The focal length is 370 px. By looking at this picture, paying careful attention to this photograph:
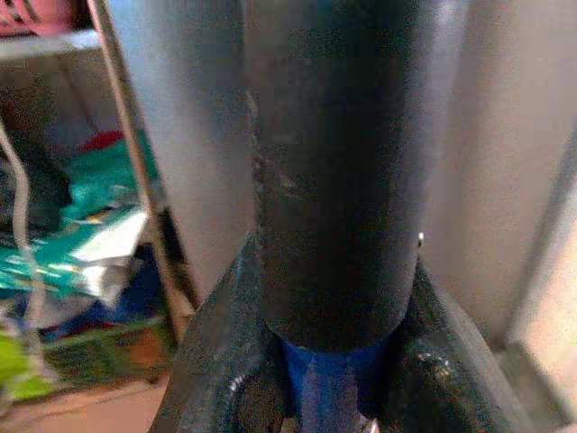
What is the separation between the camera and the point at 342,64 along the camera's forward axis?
48mm

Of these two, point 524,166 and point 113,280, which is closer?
point 524,166

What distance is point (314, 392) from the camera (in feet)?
0.209

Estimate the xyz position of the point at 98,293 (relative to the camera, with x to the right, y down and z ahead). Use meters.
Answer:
(-0.318, 0.136, 0.612)

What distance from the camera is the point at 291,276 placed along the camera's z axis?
5.4cm

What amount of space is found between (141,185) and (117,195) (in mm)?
109

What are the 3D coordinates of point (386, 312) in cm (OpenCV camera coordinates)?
(1.5, 1.6, 5.7)

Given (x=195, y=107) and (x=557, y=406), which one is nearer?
(x=195, y=107)

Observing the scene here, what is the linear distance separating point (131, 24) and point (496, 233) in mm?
552

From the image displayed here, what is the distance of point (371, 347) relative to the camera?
0.193ft

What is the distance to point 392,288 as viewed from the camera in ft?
0.183

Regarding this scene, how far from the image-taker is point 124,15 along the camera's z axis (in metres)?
0.303

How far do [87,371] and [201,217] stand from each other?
63.8 cm

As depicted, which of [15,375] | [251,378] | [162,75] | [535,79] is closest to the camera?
[251,378]

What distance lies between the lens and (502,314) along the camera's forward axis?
2.244 feet

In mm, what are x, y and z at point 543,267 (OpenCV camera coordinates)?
(448, 97, 642)

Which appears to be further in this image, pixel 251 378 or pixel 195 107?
pixel 195 107

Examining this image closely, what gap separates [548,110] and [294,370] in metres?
0.535

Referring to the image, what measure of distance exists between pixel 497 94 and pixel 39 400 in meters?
1.155

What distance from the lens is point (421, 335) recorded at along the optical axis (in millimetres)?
59

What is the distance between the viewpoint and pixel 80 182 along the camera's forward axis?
2.268 ft

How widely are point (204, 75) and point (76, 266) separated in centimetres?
43.1

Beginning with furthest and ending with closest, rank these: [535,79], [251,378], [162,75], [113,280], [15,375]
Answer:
[15,375]
[113,280]
[535,79]
[162,75]
[251,378]
